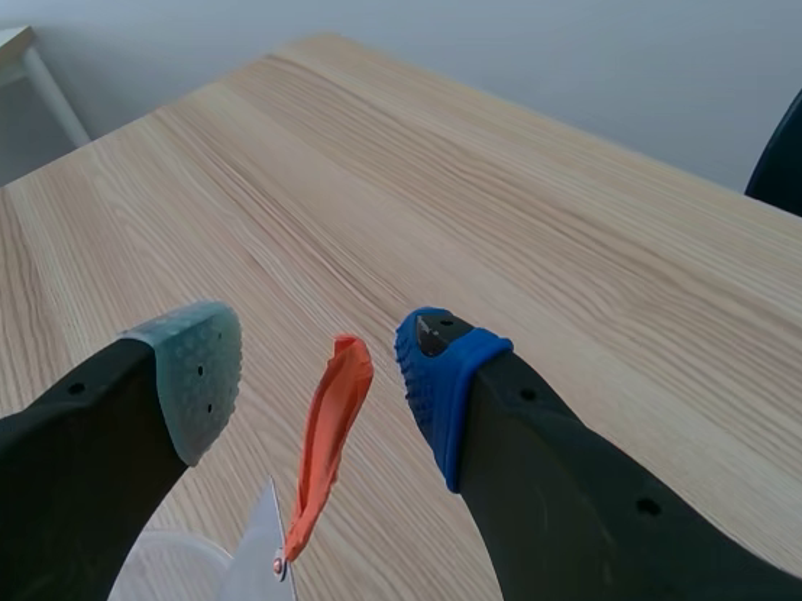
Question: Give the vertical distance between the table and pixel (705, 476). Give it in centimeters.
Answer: 0.0

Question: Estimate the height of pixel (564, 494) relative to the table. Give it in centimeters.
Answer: 19.3

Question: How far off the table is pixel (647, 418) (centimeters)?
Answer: 0.0

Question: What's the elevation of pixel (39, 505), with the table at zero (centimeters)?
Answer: 20.3

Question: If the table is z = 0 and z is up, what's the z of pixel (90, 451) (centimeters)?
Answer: 20.0

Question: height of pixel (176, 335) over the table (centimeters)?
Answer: 19.6

